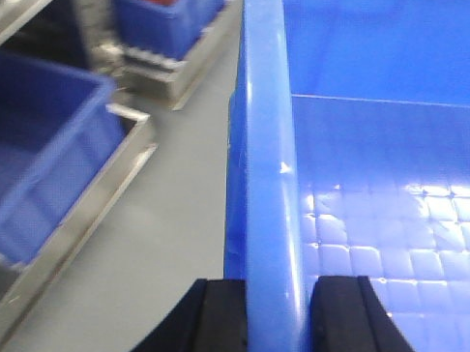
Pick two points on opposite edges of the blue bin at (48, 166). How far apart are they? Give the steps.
True size ≈ 35.3 cm
Edge pixels: (48, 63), (48, 236)
Size in the image = 236 - 63 = 173 px
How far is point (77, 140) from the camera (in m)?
0.897
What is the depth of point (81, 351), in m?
0.965
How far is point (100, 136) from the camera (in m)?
0.952
